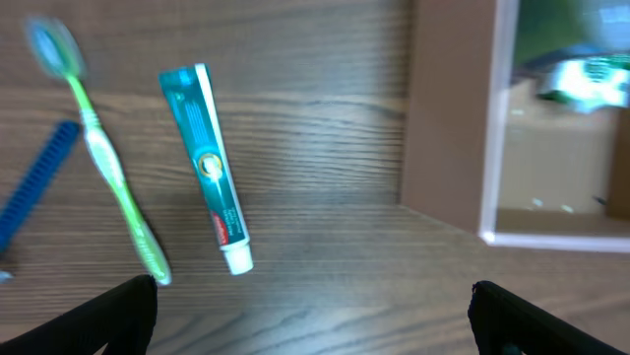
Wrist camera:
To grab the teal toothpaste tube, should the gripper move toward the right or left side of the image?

left

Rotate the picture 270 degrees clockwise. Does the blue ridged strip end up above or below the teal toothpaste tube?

below

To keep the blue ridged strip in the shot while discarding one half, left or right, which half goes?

right

